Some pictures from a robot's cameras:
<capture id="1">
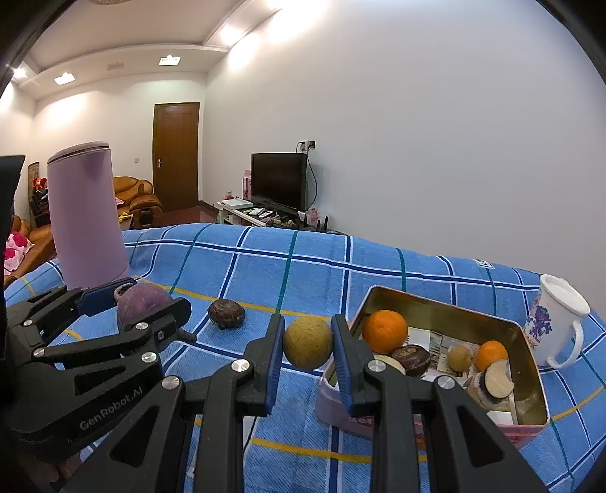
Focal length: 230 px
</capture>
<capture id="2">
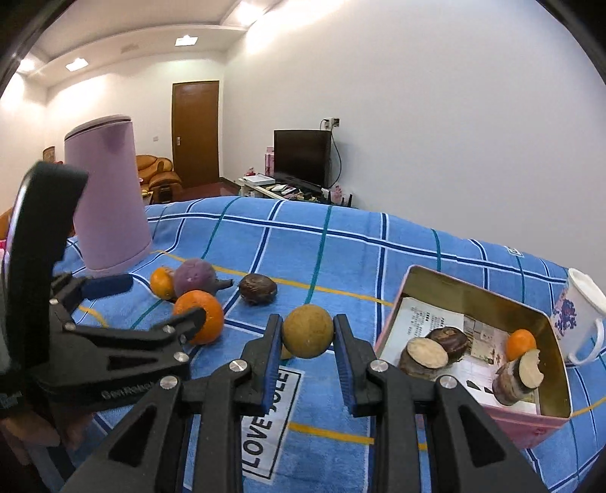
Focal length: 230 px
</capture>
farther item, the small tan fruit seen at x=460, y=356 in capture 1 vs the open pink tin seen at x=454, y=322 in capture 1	the open pink tin
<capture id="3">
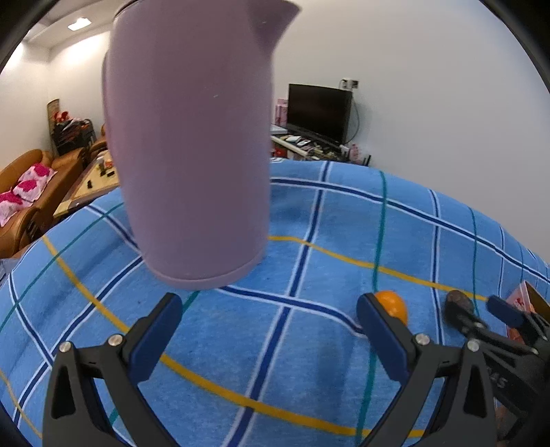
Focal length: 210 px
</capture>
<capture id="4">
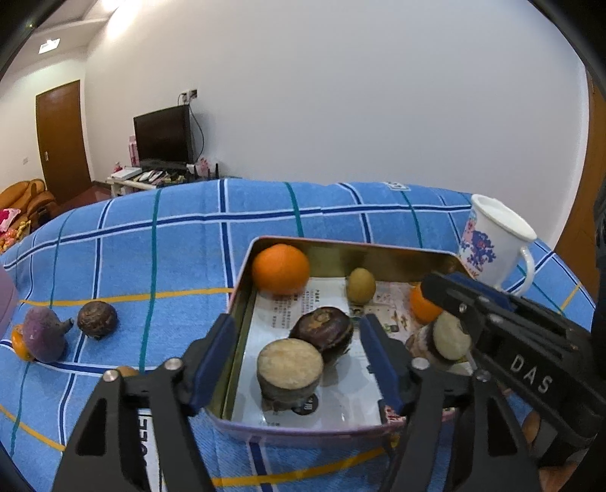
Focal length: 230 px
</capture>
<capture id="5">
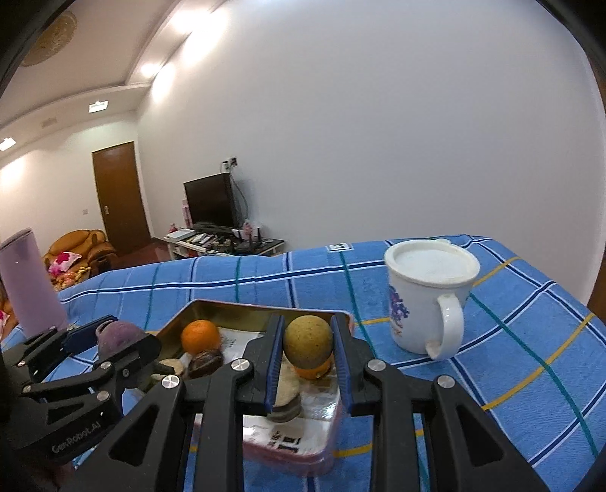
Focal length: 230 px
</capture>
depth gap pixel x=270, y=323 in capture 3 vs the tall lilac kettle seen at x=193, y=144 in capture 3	30 millimeters
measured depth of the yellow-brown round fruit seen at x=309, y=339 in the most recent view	104 millimeters
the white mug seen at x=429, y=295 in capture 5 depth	176 millimeters
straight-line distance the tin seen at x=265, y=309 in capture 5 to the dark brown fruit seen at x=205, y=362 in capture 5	87 millimeters
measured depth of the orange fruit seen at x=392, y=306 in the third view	124 millimeters
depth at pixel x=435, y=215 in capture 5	980 millimeters
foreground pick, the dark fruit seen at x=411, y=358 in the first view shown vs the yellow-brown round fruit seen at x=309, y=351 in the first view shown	the yellow-brown round fruit
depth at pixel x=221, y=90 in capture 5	1483 millimeters
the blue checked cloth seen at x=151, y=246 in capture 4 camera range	207 millimeters
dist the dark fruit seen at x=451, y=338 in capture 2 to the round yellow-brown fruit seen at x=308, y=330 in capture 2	141 millimeters
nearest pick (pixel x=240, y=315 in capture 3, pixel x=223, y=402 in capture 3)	pixel x=223, y=402 in capture 3
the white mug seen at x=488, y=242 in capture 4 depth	185 millimeters
